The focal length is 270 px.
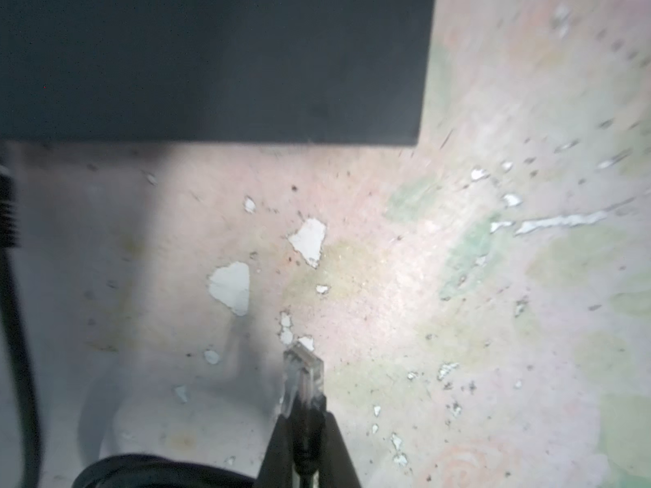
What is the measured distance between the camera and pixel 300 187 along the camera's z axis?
0.323 feet

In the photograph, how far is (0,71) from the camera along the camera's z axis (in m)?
0.063

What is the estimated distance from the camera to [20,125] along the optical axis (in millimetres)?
65

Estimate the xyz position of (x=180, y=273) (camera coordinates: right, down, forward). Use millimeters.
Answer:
(-57, 11, 101)

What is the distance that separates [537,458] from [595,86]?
0.150 meters

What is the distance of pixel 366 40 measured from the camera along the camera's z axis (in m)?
0.070

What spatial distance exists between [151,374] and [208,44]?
0.116 meters

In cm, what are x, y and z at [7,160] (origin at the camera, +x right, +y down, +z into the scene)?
(-10.9, -2.7, 8.8)

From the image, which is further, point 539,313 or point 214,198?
point 539,313

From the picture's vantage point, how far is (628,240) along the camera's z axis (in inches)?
4.44

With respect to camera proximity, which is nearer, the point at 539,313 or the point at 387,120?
the point at 387,120

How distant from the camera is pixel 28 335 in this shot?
0.101 metres

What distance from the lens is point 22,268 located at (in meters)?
0.096

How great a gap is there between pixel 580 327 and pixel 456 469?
83mm

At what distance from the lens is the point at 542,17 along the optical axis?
0.094 metres

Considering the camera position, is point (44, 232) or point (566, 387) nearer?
point (44, 232)

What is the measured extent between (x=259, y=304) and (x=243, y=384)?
1.45 inches
